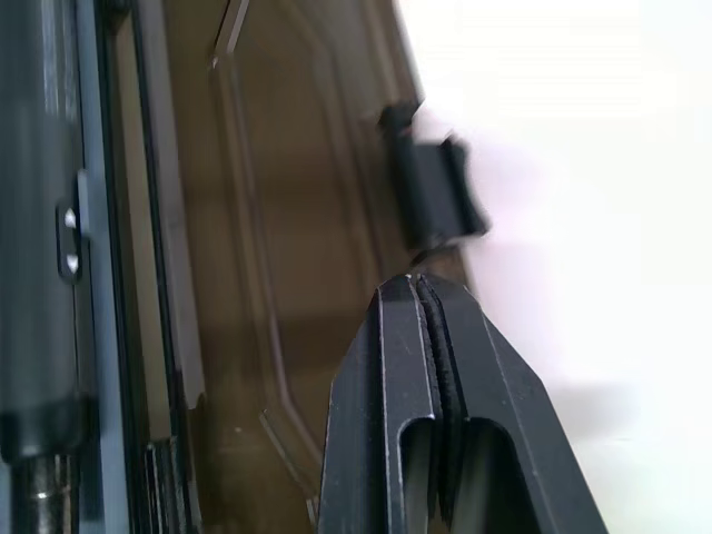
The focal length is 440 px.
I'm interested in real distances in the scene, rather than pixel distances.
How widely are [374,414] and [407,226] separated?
0.253 feet

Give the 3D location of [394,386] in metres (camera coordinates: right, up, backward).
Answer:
(0.006, -0.017, -0.061)

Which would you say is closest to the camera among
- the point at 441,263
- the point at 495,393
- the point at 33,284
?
the point at 495,393

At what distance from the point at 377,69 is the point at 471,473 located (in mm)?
131

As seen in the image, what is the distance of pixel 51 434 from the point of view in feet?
0.277

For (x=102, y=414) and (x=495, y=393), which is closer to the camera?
(x=495, y=393)

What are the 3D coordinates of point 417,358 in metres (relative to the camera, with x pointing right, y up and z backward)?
(0.010, -0.014, -0.065)

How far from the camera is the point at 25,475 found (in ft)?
0.270

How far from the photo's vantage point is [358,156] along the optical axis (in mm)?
138

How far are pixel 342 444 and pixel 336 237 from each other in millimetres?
78

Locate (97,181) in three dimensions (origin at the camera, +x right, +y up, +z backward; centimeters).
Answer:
(-6.2, 2.1, -10.7)

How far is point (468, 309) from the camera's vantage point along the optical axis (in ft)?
0.240

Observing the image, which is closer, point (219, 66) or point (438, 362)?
point (438, 362)

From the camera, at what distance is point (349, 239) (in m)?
0.128

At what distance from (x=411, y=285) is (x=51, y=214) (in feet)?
0.260

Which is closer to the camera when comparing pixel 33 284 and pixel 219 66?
pixel 33 284

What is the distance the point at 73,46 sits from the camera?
113mm

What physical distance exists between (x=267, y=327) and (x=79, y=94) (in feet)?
0.252

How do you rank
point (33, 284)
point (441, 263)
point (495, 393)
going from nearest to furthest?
1. point (495, 393)
2. point (33, 284)
3. point (441, 263)

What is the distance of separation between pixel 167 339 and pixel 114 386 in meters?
0.015

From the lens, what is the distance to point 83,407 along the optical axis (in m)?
0.091

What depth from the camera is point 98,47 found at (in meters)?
0.119

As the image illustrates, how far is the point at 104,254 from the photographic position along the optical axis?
0.103 m
